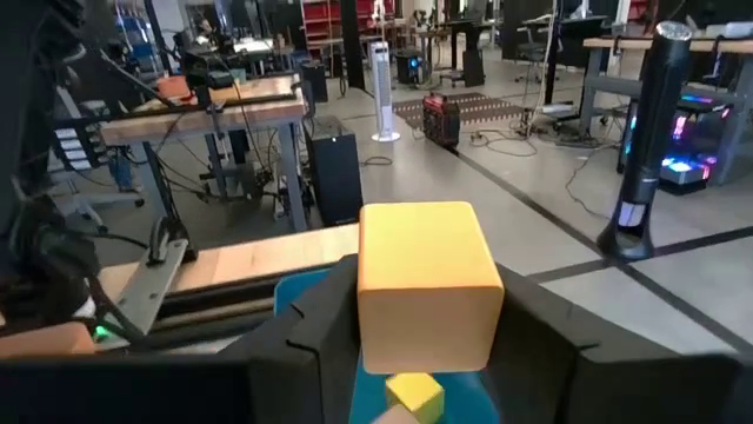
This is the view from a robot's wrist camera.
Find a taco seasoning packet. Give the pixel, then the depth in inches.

This photo doesn't show any taco seasoning packet.

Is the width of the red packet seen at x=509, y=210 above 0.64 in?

I can't spot any red packet.

